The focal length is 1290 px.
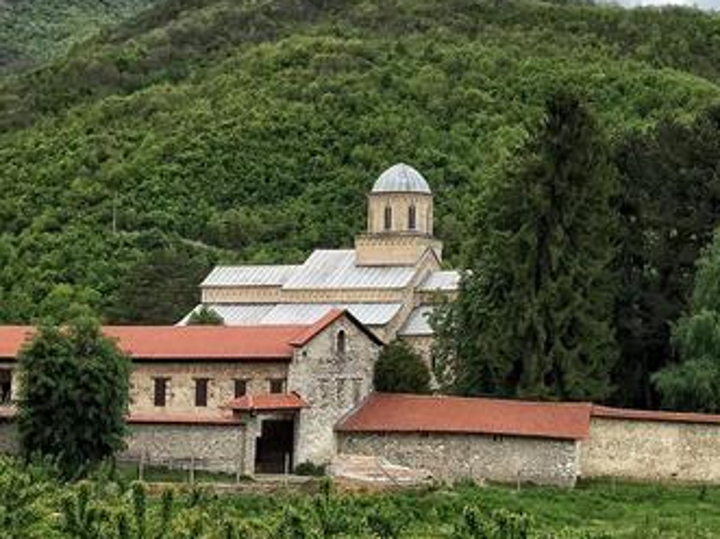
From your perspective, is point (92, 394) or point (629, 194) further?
point (629, 194)

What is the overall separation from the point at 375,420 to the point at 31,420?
9269mm

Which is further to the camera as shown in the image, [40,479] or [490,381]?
[490,381]

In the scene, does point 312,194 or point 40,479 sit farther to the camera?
point 312,194

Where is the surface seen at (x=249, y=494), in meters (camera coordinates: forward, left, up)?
(32.86, 2.65, -5.51)

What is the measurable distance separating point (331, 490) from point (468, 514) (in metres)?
19.5

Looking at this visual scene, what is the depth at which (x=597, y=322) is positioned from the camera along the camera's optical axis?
126 feet

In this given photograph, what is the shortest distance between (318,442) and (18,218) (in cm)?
4641

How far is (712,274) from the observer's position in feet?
122

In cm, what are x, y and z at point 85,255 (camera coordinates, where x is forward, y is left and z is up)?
(7304, 1476, 86)

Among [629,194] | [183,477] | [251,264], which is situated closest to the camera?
[183,477]

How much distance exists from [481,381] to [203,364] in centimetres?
833

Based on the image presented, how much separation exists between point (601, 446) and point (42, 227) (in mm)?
48453

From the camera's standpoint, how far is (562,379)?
38.2 meters

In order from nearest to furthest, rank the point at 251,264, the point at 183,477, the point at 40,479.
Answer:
1. the point at 40,479
2. the point at 183,477
3. the point at 251,264

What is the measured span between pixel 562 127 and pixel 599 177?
1.94 m

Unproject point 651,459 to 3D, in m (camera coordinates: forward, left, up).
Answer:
(35.98, -8.19, -5.35)

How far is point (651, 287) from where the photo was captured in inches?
1614

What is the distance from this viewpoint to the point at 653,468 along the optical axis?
118ft

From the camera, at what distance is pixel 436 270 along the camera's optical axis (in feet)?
194

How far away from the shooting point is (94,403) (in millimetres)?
33388

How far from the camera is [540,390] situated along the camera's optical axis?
125 ft

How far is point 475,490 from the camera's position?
34026mm
